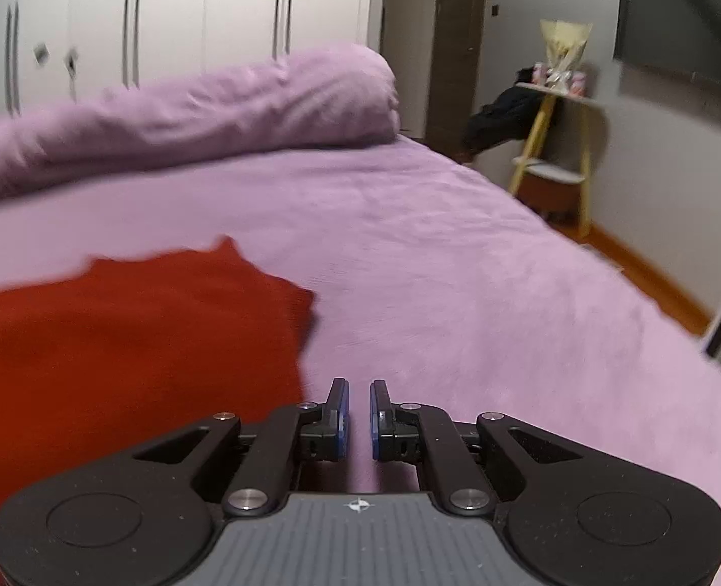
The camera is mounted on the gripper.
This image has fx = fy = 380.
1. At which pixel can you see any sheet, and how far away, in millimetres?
(481,286), 259 millimetres
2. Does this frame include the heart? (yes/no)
no
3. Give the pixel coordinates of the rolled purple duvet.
(203,109)
